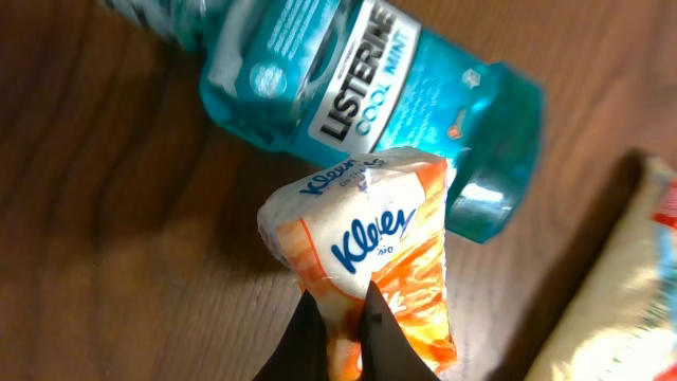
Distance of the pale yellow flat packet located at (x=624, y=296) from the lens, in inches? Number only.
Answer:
7.2
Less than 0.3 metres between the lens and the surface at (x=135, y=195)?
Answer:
Yes.
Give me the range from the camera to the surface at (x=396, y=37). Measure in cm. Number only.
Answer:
13.2
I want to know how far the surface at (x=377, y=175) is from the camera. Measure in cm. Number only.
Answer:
8.4
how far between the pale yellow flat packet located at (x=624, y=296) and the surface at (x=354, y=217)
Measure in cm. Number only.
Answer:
19.1
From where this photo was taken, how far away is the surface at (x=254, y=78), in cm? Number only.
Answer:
11.4
